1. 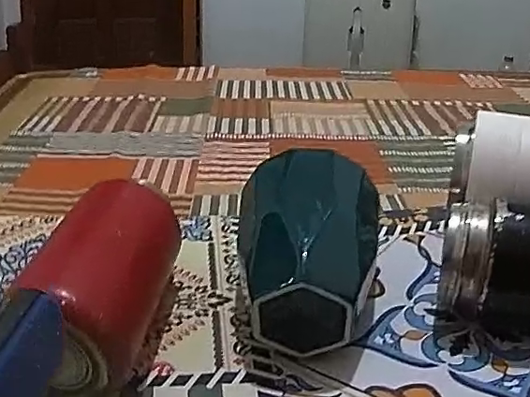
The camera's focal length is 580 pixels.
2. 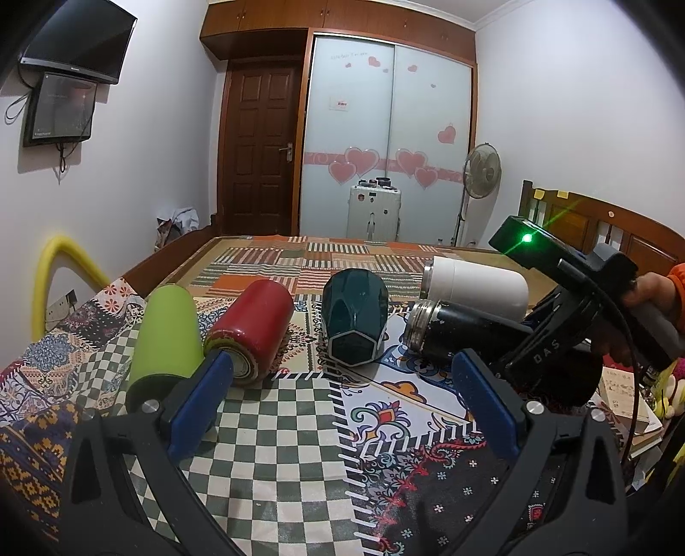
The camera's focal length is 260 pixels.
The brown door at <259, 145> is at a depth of 240.9 centimeters.
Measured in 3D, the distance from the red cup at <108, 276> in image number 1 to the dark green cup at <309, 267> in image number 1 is 8.2 centimeters.
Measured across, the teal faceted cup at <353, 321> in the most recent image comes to 6.3 centimeters.
